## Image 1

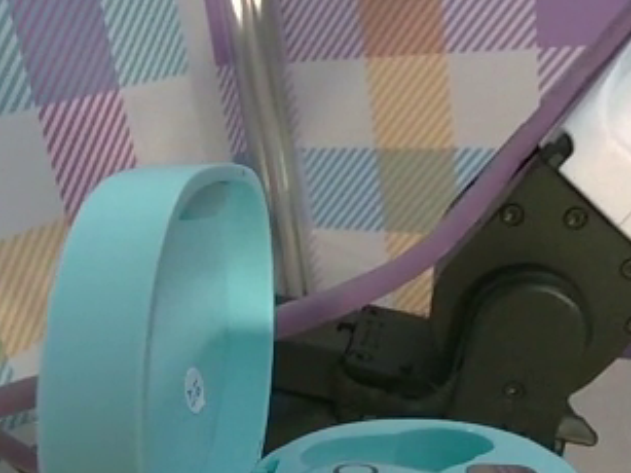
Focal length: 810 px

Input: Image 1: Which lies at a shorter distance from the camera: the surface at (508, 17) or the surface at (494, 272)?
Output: The surface at (494, 272).
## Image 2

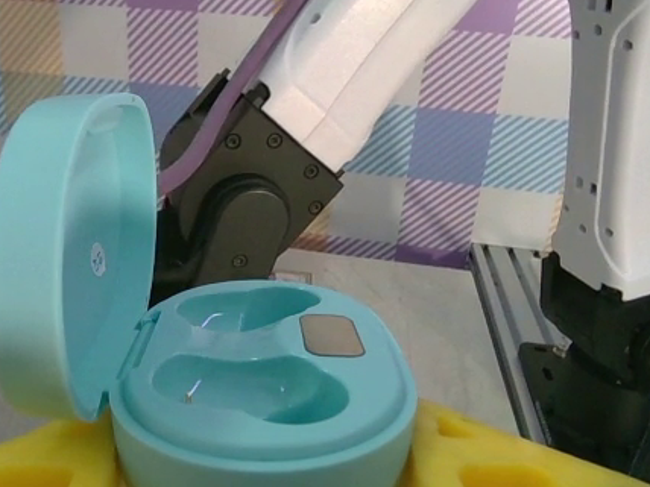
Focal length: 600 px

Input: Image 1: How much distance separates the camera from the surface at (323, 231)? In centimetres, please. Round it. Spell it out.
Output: Ninety centimetres.
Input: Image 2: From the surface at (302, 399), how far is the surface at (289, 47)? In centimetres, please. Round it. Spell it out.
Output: Nineteen centimetres.
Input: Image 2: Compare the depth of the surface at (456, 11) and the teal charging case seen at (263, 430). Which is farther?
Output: The surface at (456, 11).
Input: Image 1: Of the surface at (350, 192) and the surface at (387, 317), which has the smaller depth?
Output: The surface at (387, 317).
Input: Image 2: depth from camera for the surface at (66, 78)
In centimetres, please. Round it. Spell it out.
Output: Seventy-one centimetres.
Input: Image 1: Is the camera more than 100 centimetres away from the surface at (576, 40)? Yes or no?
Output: No.
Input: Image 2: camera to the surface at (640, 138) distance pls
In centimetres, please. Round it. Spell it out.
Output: Thirty-three centimetres.
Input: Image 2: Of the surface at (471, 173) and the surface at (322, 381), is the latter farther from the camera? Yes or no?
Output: No.
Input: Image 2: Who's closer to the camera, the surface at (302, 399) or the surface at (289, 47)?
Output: The surface at (302, 399).
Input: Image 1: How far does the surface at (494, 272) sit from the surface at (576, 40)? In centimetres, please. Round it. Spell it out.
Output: Fifty-three centimetres.
